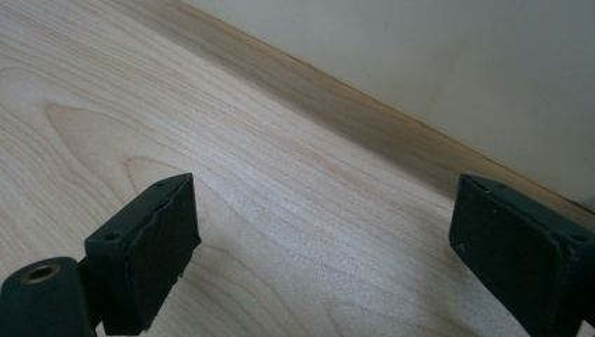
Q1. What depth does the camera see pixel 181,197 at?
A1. about 8.2 cm

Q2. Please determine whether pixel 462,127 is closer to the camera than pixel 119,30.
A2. yes

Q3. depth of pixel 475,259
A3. about 8.2 cm

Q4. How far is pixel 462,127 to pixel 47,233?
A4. about 15.8 cm

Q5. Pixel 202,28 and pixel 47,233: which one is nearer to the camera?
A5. pixel 47,233

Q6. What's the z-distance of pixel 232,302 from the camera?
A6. about 9.9 cm

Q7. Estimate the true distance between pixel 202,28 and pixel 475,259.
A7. about 16.2 cm

